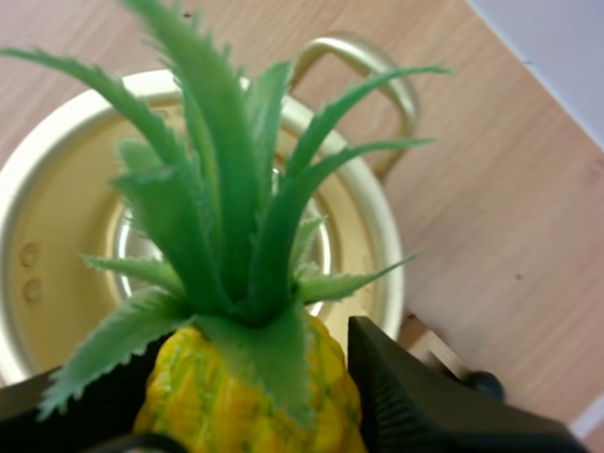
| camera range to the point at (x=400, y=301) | 14.2 cm |
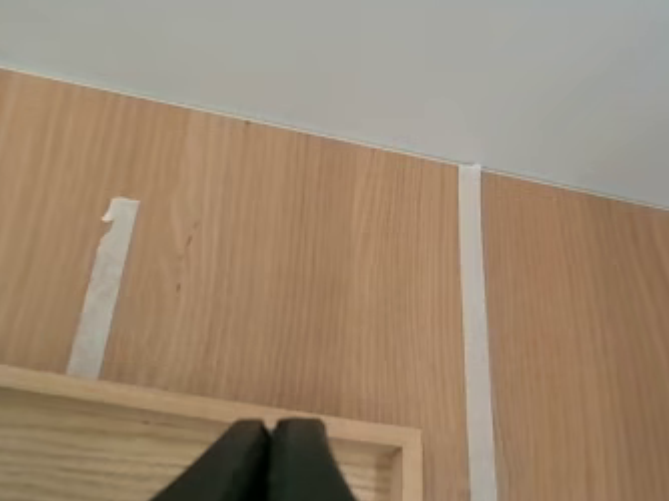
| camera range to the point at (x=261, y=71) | 35.7 cm |
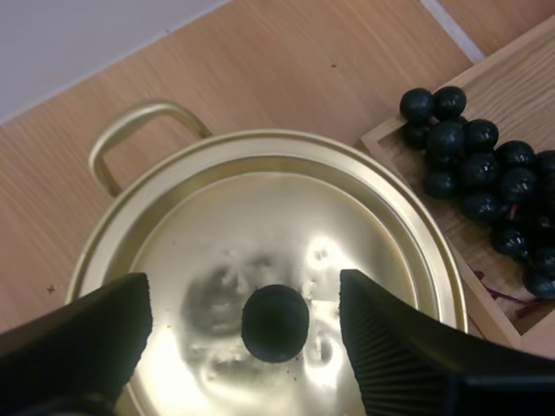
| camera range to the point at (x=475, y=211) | 19.1 cm |
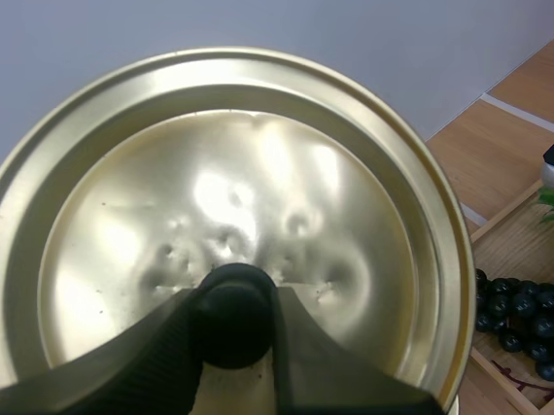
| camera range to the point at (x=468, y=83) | 51.2 cm |
